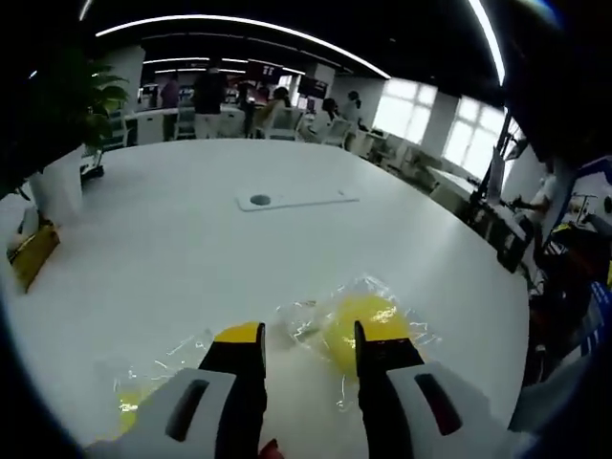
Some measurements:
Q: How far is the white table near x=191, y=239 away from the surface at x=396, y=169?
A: 194.7 in
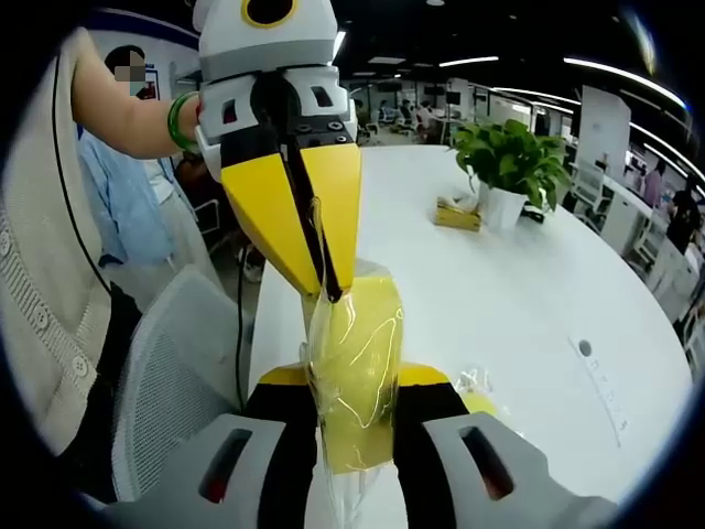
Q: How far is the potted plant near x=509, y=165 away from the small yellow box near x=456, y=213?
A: 7.9 in
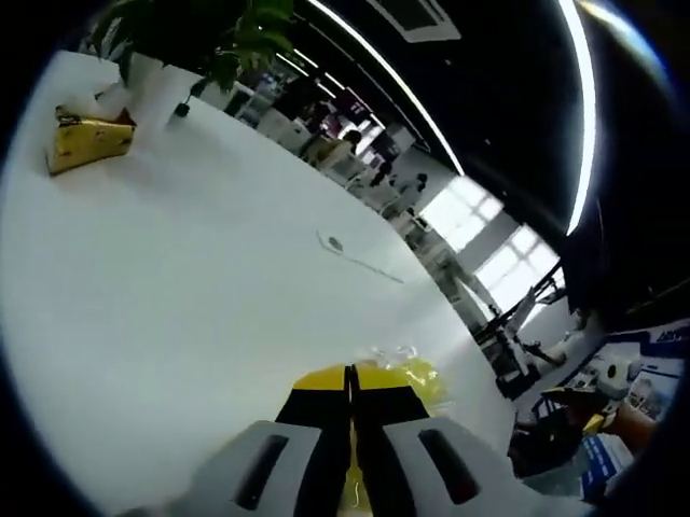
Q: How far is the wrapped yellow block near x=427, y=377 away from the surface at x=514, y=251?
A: 204.8 in
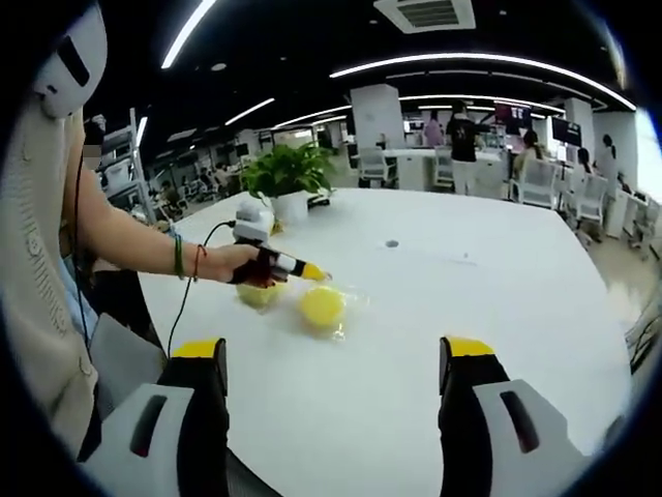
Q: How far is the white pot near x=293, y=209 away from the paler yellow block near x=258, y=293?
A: 18.3 in
